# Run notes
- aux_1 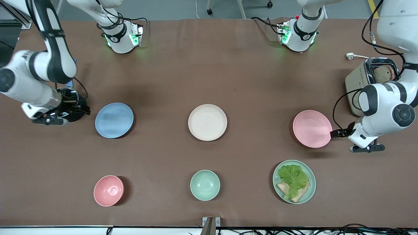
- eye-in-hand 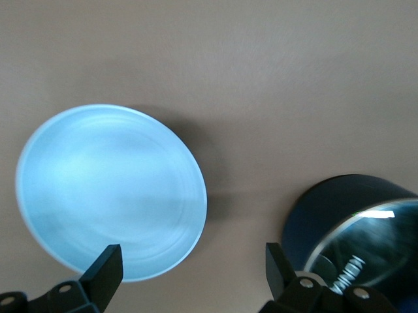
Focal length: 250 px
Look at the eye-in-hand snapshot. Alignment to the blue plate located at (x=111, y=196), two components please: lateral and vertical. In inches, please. left: 3.9, up: 0.1
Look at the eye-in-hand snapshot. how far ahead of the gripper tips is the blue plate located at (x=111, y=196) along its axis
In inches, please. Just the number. 4.8
